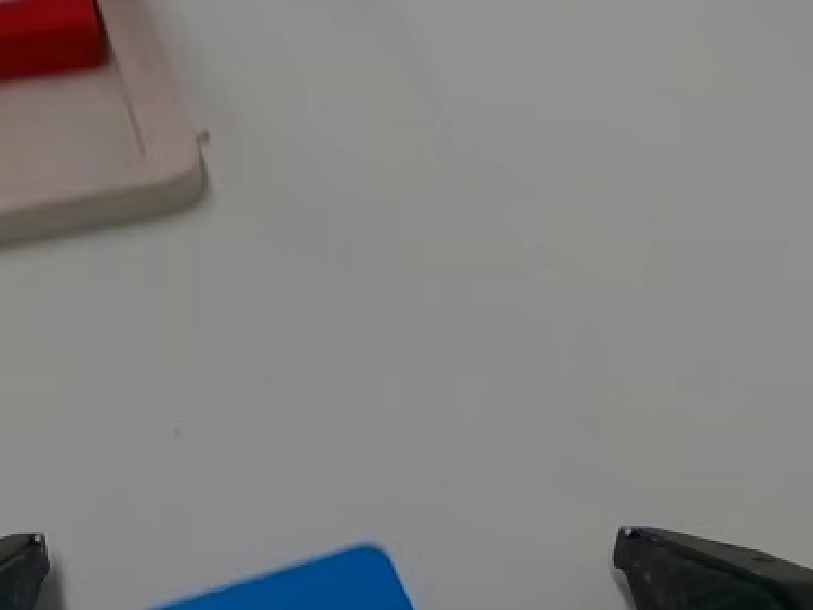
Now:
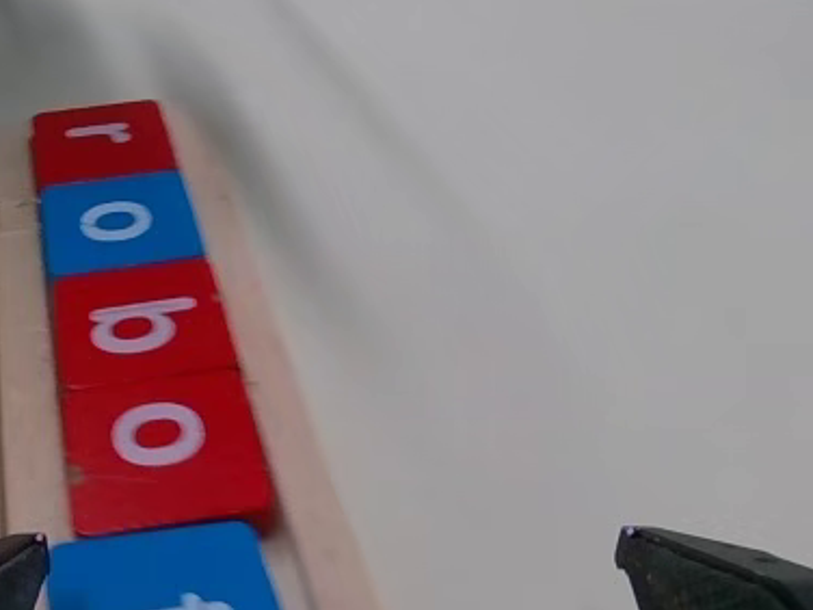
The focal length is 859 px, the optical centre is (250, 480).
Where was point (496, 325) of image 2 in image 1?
out of view
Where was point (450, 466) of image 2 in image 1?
[262, 36]
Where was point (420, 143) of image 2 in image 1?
out of view
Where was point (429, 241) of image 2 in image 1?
out of view
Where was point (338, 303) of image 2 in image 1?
out of view
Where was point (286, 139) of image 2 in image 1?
out of view
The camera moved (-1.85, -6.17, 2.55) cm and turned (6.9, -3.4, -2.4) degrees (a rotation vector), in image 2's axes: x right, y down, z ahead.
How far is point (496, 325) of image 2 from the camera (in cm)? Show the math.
In image 1: out of view, so can't triangulate
Estimated depth ≈ 16.6 cm
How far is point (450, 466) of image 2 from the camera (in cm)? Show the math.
In image 1: (262, 36)
Lens distortion: small
Without the rotation = (262, 36) rotated by (-6.9, 3.4, 2.4) degrees = (327, 161)
Shift in y = 161 - 466 = -305 px
Pixels from centre = 161 - 480 = -319 px
Depth = (focal length · move down - pixels from centre · move ahead) / shift = (859 · (-6.17) - (-319) · 2.55) / (-305) = (-5300.03 - (-813.45)) / (-305) = -4486.58 / (-305) = 14.7 cm
